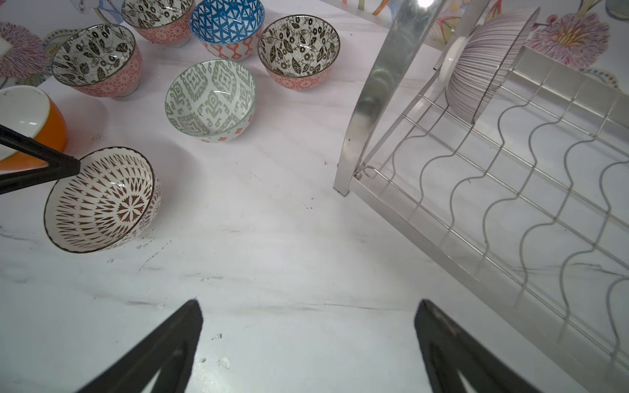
- Of the surface at <227, 191> and the purple-striped bowl near <486, 65>, which lies nearer to the camera?
- That would be the purple-striped bowl near <486, 65>.
- Could you work out the distance between the surface at <227, 191> and the purple-striped bowl near <486, 65>? No need to be exact.
- ~317 millimeters
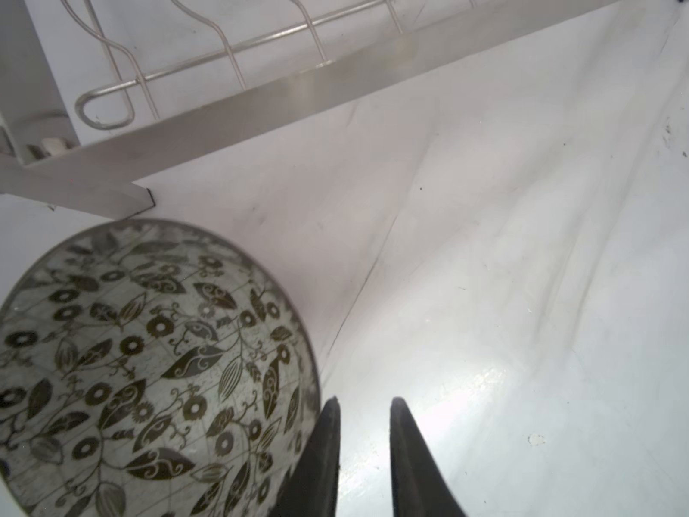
- Of the bowl near <149, 371> and the desk near <539, 313>, which lies nearer to the camera?
- That would be the bowl.
- Could you work out the distance between the desk near <539, 313> and the surface at <83, 334>? No need to be exact.
- ~231 millimeters
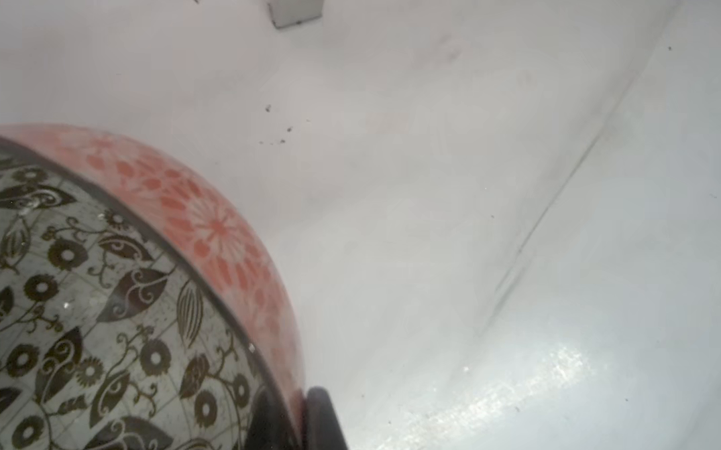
- Of the surface at <629, 39> and the held bowl near <47, 326>, which lies nearer to the camera?
- That would be the held bowl near <47, 326>.
- Could you work out the distance between the surface at <629, 39> and the surface at <73, 388>? No need to be exact.
- ~244 millimeters
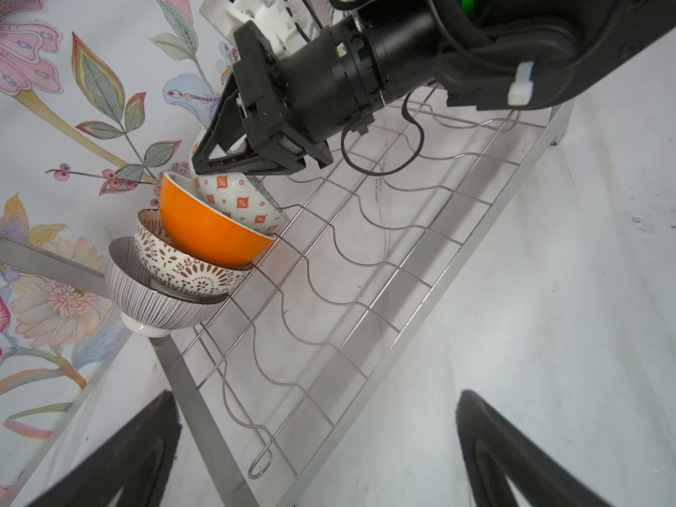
- Could you work out the distance between the striped bowl near <152, 303> and the green-patterned bowl near <240, 202>? No need to be exact.
- ~103 millimeters
